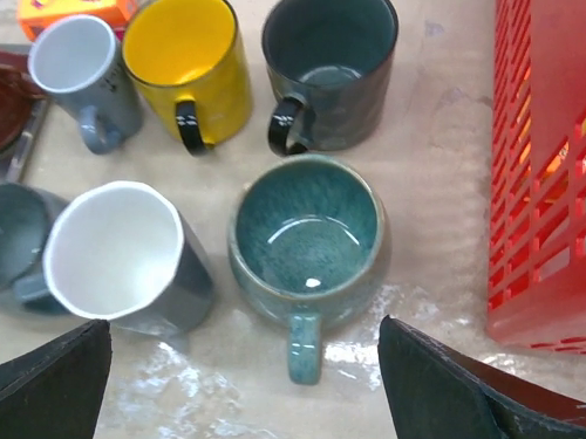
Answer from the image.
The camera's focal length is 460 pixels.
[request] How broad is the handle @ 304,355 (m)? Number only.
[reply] 0.018
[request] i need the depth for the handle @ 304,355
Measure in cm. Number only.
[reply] 26.4
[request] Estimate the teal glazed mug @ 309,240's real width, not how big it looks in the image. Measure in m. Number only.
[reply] 0.099
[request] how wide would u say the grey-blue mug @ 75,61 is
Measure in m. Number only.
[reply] 0.058
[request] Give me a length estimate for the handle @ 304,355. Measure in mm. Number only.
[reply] 40
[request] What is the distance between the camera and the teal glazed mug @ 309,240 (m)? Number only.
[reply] 0.346
